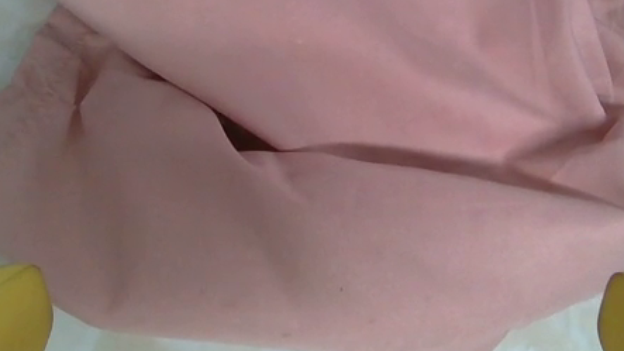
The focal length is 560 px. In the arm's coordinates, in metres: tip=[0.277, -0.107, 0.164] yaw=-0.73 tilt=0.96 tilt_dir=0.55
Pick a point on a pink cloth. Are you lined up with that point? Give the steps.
Pink cloth: at (372, 105)
Where the gripper would land if lowered straight down: (200, 326)
Offset right in the image ≈ 0.068 m
Offset up in the image ≈ 0.094 m
Image right, in the arm's axes = (cos(yaw), sin(yaw)) = (cos(-0.73), sin(-0.73)) = (0.745, -0.667)
Image up, in the arm's axes = (-sin(yaw), cos(yaw)) = (0.667, 0.745)
Move = offset right × image right + offset up × image up = 0.068 × (0.745, -0.667) + 0.094 × (0.667, 0.745) = (0.113, 0.025) m
Goal = tip + move = (0.277, -0.107) + (0.113, 0.025) = (0.390, -0.082) m
Length of the move = √(0.113² + 0.025²) = 0.116 m
Lined up (within 0.02 m)? 0.116 ≥ 0.02, so no
